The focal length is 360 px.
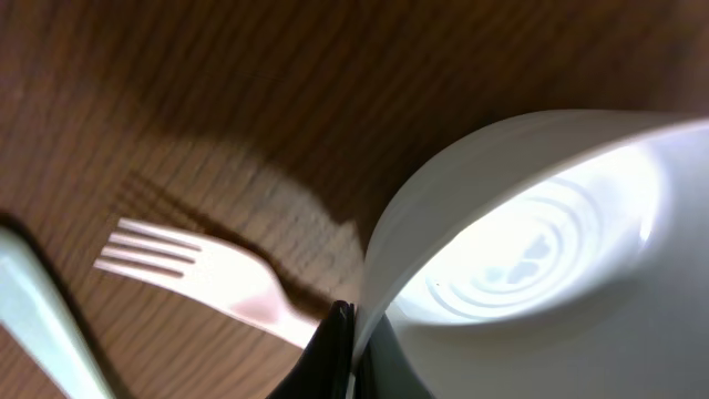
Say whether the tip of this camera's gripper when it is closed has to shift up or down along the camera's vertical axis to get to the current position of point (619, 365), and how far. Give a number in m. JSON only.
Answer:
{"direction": "down", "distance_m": 0.023}

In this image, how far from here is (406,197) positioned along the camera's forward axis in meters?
0.10

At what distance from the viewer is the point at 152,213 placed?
10.8cm

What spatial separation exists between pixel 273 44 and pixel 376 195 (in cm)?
5.0

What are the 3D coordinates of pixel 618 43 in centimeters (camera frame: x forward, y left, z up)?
(8.9, -6.7, 3.9)

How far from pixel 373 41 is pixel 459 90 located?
2.6 centimetres

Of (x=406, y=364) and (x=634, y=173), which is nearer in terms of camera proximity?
(x=406, y=364)

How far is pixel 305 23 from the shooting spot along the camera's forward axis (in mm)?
84

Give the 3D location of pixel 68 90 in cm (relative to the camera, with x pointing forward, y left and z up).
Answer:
(9.0, 7.2, 2.7)

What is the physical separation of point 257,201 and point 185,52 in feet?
0.14

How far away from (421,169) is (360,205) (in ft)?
0.07

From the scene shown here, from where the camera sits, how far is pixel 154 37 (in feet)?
0.28

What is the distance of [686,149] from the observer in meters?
0.10

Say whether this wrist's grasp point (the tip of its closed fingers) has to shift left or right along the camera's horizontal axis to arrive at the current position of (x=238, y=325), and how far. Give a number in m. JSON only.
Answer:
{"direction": "left", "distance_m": 0.042}

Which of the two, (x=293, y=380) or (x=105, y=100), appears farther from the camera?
(x=105, y=100)

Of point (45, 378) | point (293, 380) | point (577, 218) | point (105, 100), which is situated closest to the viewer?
point (293, 380)

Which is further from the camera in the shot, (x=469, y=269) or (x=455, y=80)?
(x=469, y=269)

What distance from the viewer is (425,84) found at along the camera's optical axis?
93 millimetres

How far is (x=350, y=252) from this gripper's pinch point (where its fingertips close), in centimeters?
2.9

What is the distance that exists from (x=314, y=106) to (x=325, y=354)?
0.06m

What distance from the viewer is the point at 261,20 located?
0.08 m

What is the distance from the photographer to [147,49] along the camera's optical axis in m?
0.09

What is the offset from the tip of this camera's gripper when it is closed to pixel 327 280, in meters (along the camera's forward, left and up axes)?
(0.030, 0.008, 0.006)

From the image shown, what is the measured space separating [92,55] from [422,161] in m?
0.09

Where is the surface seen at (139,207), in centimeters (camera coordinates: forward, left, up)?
(10.7, 6.4, -0.3)

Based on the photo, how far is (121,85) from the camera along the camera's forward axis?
0.294 ft

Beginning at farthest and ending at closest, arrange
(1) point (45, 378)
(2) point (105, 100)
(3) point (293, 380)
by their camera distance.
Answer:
(1) point (45, 378), (2) point (105, 100), (3) point (293, 380)
